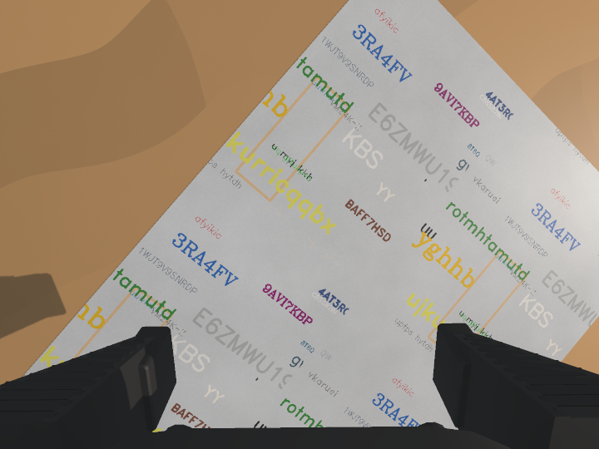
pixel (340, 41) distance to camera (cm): 19.4
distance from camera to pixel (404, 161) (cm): 20.4
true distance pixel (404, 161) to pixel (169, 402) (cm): 16.2
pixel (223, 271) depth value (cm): 19.6
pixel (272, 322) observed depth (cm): 20.1
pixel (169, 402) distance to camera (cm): 19.8
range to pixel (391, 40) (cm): 19.7
